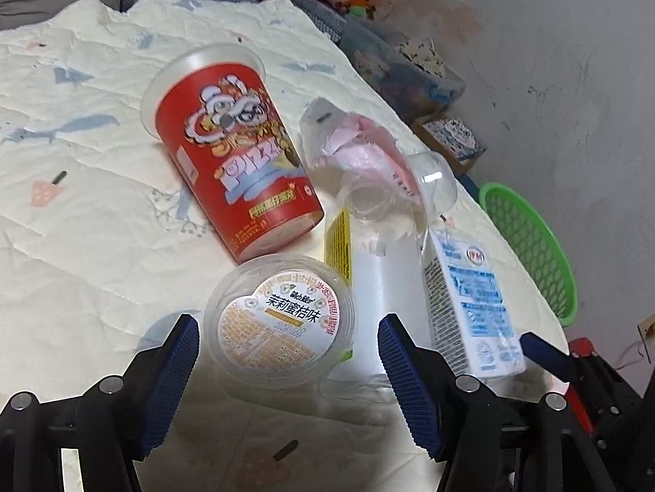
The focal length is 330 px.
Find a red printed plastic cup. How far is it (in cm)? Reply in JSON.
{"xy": [210, 108], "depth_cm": 16.6}
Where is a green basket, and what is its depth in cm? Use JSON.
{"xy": [512, 215], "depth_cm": 51.6}
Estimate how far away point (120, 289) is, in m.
0.161
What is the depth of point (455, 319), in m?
0.167
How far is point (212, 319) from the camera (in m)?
0.156
